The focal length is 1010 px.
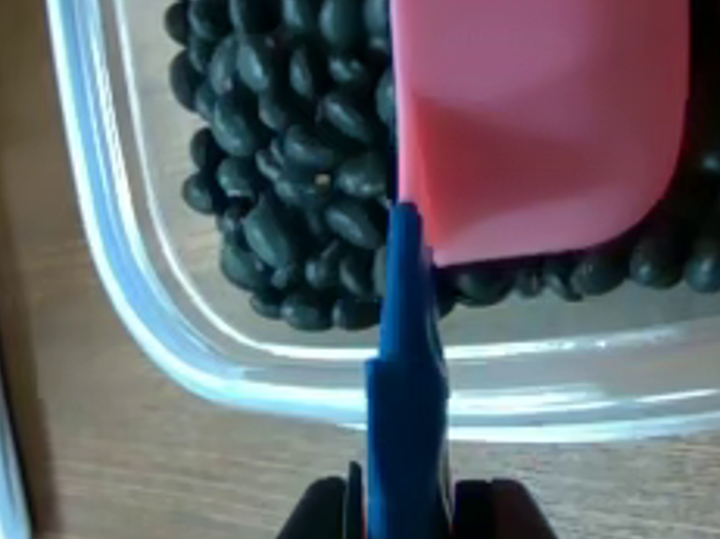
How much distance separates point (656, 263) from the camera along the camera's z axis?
0.13 m

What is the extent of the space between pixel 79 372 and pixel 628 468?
0.638ft

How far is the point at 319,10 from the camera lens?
0.509 ft

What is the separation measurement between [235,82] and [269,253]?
1.14 inches

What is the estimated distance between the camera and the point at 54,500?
1.178 ft

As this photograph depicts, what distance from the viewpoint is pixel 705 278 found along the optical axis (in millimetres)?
128

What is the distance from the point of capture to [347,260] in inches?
6.32

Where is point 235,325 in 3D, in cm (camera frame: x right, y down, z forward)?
(-2.1, 0.9, 17.6)

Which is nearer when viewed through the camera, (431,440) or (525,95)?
(431,440)

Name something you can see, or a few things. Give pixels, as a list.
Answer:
- thin blue handle (409, 350)

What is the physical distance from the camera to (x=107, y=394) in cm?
32.8

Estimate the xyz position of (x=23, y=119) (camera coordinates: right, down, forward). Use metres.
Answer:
(-0.111, -0.050, 0.338)

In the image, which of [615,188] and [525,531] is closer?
[525,531]

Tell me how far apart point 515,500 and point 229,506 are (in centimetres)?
21.7

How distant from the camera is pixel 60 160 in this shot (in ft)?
1.07

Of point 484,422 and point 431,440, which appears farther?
point 484,422

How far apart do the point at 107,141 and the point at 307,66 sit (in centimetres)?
4.9

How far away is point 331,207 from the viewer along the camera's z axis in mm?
159
